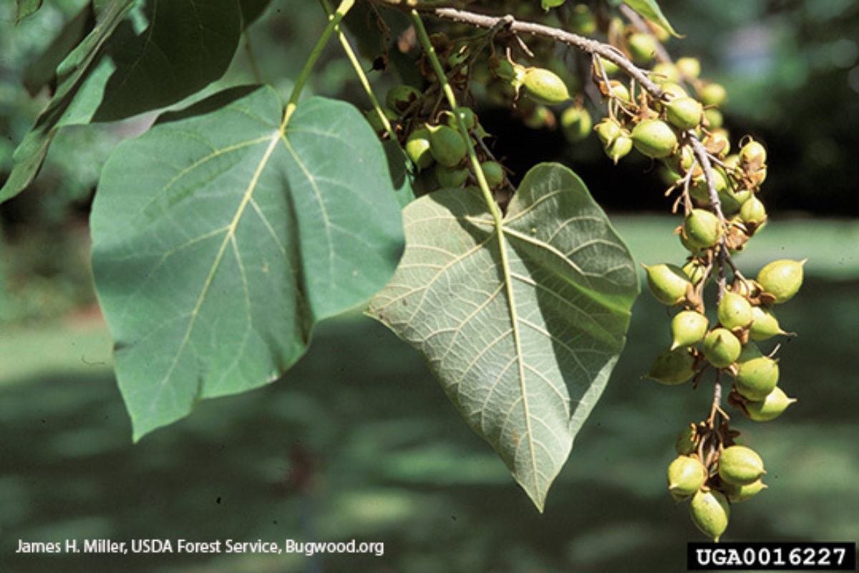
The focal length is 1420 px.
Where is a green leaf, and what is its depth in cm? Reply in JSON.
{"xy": [235, 244], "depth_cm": 82.7}
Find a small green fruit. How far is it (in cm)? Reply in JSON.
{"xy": [709, 513], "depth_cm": 91.6}
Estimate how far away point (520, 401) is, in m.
0.92
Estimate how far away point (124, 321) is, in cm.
80.9
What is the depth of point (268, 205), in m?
0.84
